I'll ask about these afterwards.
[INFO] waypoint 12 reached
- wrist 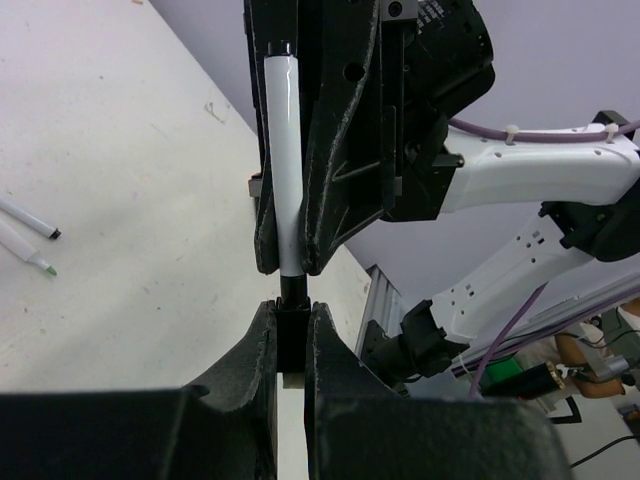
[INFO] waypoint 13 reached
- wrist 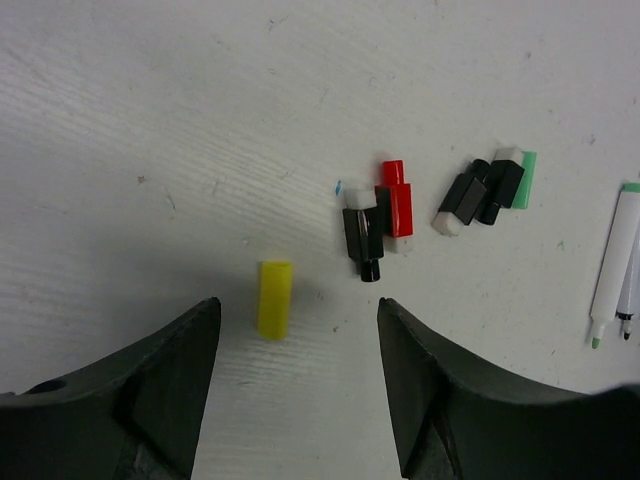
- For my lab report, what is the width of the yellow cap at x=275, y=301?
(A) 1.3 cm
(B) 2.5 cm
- A
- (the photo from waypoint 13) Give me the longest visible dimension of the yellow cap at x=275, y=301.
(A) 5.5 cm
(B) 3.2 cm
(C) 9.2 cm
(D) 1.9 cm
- B
